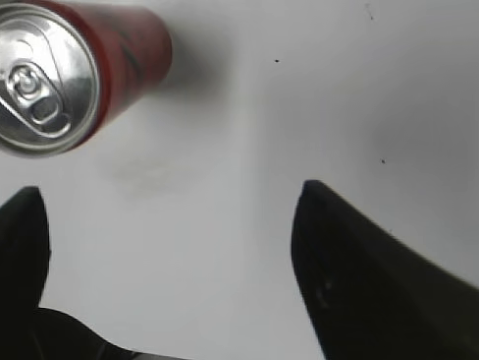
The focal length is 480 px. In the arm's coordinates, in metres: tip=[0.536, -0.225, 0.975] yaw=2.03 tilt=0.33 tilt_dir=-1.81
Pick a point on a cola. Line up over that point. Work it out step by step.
Cola: pixel (52, 73)
Spot straight below the gripper: (243, 102)
Error right in the image ≈ -0.054 m
Error up in the image ≈ 0.032 m
Image right, in the arm's axes = (cos(yaw), sin(yaw)) = (cos(2.03), sin(2.03)) = (-0.443, 0.896)
Image up, in the arm's axes = (-sin(yaw), cos(yaw)) = (-0.896, -0.443)
Move = error right × image right + error up × image up = -0.054 × (-0.443, 0.896) + 0.032 × (-0.896, -0.443) = (-0.005, -0.063) m
Target = tip + move = (0.536, -0.225) + (-0.005, -0.063) = (0.531, -0.288) m
Length of the move = √((-0.005)² + (-0.063)²) = 0.063 m
Already lined up (within 0.02 m)? 0.063 ≥ 0.02, so no
